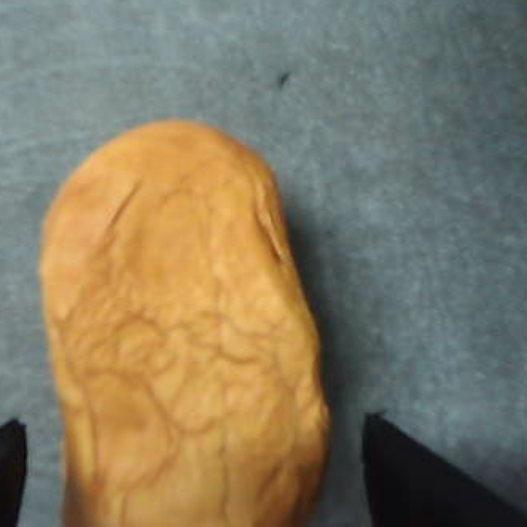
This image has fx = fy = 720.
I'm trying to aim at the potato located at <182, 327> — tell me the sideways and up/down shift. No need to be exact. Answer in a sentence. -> Before approaching the potato located at <182, 327>, the arm must first move 0 cm left and 2 cm up.
